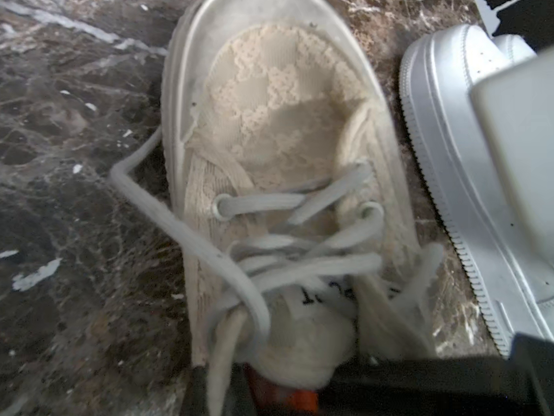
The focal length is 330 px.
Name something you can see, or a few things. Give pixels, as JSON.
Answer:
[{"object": "lace strand", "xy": [205, 242]}]

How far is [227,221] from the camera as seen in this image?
0.113 meters

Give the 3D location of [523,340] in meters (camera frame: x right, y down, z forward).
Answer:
(0.068, 0.035, 0.114)

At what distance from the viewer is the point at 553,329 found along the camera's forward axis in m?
0.286

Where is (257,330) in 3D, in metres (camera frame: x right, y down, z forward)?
(-0.006, 0.031, 0.092)

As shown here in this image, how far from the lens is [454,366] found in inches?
4.10

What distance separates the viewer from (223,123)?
12.7 cm

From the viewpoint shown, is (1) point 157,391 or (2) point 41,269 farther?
(1) point 157,391

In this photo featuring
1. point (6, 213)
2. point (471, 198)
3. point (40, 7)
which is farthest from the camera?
point (471, 198)

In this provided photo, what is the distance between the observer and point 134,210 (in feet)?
0.473

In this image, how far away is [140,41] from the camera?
0.530ft

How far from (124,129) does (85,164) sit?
0.084ft

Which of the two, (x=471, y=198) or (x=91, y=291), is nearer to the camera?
(x=91, y=291)

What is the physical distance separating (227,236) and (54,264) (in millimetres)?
73

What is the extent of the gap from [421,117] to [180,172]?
9.45 inches

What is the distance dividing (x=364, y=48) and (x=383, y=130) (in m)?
0.185

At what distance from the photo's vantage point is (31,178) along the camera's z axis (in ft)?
0.388

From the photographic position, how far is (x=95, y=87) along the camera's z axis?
0.465 ft
